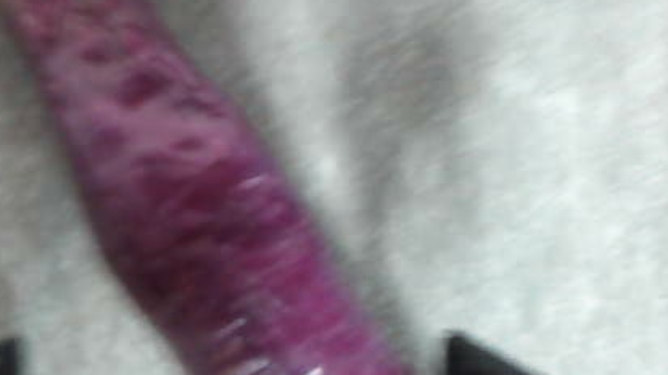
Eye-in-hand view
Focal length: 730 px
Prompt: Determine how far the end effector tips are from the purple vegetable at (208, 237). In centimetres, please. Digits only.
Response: 2.7

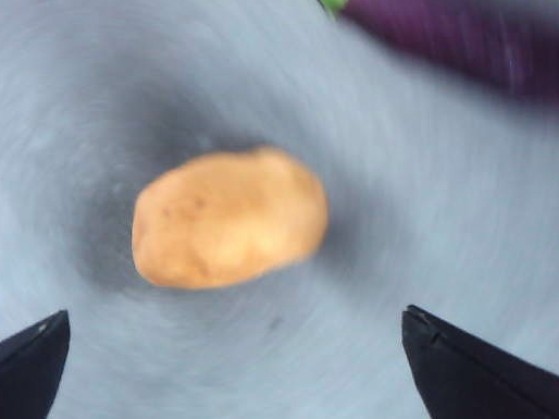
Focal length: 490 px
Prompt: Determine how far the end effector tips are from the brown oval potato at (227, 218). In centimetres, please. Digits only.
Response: 8.5

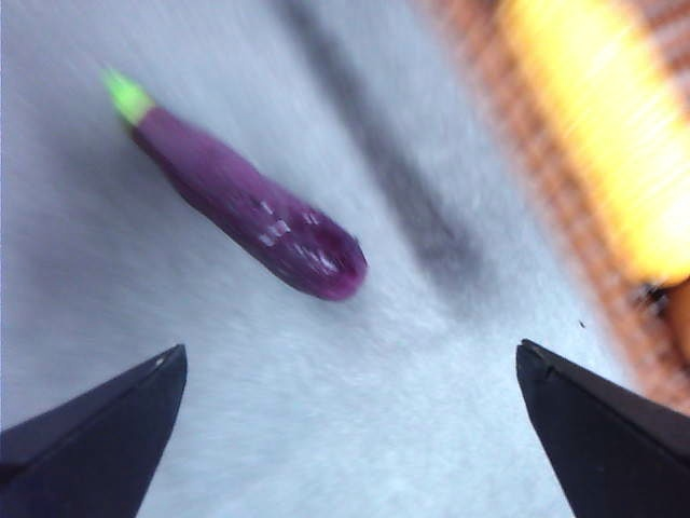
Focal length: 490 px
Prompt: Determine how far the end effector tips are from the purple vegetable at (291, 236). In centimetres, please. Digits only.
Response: 12.5

